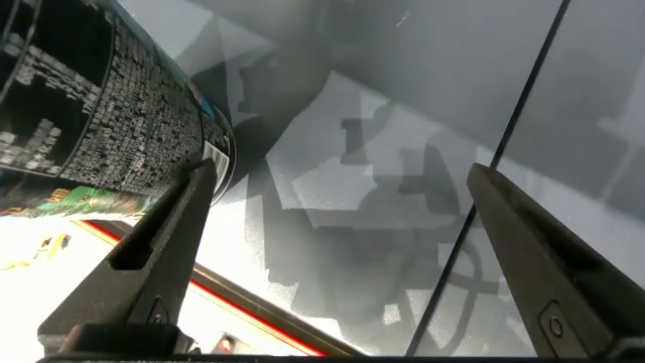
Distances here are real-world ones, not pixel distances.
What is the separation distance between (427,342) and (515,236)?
0.097 metres

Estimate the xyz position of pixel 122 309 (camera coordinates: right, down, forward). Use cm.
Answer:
(-3.9, 2.5, 6.5)

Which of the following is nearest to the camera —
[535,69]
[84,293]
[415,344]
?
[84,293]

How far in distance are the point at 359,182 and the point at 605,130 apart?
0.487 feet

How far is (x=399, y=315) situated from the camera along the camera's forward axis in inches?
6.58

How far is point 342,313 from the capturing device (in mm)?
167

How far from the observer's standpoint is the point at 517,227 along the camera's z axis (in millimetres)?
91

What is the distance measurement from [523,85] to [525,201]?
0.441 feet

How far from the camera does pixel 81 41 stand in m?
0.069

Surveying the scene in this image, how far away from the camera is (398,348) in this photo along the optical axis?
16.3 cm

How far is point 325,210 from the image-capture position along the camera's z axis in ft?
0.585

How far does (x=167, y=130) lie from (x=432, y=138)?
14.1cm

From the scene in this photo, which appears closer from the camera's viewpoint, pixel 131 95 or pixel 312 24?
pixel 131 95

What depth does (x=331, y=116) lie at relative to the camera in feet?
0.627

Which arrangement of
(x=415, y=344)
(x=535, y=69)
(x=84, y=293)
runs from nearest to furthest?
1. (x=84, y=293)
2. (x=415, y=344)
3. (x=535, y=69)

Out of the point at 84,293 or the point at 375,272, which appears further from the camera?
the point at 375,272

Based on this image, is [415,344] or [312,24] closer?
[415,344]

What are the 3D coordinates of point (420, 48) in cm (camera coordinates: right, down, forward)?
(6.1, -7.9, 20.2)

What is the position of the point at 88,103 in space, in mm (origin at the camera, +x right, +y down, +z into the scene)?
(-51, -17, 73)

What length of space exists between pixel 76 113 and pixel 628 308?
0.120 m

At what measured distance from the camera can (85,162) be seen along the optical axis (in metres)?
0.078

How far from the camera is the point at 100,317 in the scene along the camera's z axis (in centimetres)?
6.4

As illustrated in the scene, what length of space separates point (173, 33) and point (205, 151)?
11.0cm
